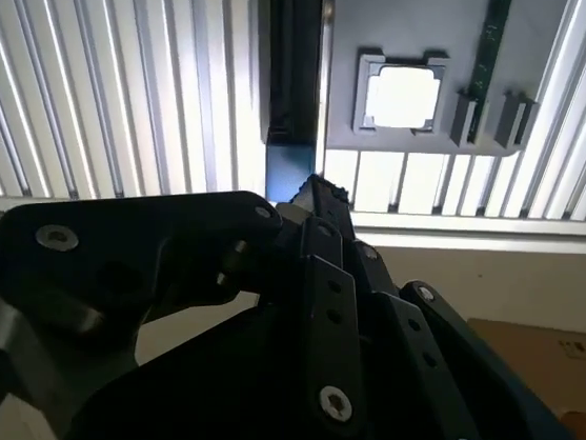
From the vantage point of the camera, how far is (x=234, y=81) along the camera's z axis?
312 mm

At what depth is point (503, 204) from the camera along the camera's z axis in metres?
0.362

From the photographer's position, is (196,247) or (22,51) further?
(22,51)

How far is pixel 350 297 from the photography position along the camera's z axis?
9.0 centimetres

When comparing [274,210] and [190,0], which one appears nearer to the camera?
[274,210]

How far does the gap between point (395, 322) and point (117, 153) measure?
31.7 cm

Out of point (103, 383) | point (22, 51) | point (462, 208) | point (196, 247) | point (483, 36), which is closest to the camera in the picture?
point (103, 383)

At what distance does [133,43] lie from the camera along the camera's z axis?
0.982ft

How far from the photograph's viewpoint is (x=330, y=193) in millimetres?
148

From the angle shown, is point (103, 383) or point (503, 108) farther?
point (503, 108)

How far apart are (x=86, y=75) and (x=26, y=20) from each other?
0.161 ft

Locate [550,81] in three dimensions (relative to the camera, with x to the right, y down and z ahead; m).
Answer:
(0.194, -0.104, 0.304)

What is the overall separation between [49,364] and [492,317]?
1509mm

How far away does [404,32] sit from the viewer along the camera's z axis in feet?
0.925

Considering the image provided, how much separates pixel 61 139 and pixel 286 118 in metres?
0.255

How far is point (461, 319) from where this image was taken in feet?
0.345

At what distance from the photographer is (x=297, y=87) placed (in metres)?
0.161

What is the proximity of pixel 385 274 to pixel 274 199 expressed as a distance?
0.253 feet

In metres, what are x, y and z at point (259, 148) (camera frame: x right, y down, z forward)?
(-0.027, -0.058, 0.340)

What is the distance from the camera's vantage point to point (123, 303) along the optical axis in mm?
67

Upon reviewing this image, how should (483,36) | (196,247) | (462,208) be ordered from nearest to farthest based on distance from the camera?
(196,247), (483,36), (462,208)

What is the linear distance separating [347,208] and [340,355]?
0.078 metres

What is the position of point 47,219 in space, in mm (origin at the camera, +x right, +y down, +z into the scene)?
(-43, 0, 74)
